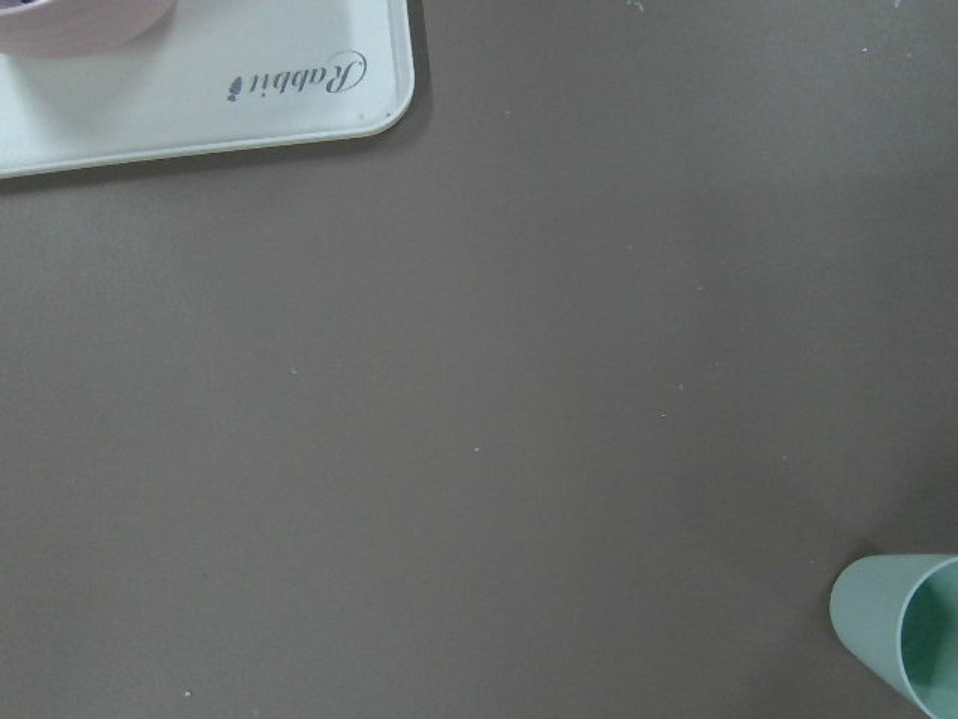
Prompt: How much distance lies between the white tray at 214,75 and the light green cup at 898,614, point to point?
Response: approximately 46.8 cm

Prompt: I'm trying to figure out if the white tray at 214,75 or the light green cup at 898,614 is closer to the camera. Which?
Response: the light green cup

